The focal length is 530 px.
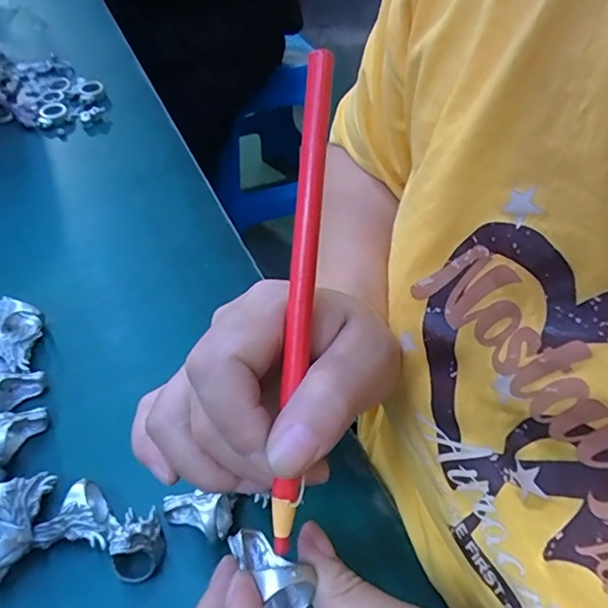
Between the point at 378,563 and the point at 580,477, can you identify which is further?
the point at 378,563

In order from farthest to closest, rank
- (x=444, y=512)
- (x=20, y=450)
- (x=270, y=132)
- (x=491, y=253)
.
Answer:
(x=270, y=132) → (x=20, y=450) → (x=444, y=512) → (x=491, y=253)

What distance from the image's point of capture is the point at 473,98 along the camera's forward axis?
0.186 metres

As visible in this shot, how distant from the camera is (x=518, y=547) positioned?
7.17 inches

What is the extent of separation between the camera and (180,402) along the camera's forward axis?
0.188 meters

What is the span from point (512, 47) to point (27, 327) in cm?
32.9

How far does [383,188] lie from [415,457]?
15.1cm

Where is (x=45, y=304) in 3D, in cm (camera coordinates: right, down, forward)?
(-19.0, 0.0, 38.3)

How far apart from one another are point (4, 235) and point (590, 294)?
43.3 centimetres

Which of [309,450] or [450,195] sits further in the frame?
[450,195]

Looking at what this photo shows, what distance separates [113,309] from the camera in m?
0.387

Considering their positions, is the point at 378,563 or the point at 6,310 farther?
the point at 6,310

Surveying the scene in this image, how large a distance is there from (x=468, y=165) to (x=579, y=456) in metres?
0.104

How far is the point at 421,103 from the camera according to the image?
218mm

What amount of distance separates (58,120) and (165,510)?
1.308ft

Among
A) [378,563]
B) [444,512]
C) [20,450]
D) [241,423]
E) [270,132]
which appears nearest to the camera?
[241,423]

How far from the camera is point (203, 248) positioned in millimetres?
424

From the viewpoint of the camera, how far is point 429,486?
0.223 m

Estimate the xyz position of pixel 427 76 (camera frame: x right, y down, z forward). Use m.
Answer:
(0.049, -0.092, 0.211)

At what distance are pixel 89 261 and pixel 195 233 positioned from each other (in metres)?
0.086

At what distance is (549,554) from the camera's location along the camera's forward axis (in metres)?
0.171

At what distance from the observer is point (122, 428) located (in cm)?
33.0

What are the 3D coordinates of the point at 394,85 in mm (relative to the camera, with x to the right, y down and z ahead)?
(41, -100, 241)
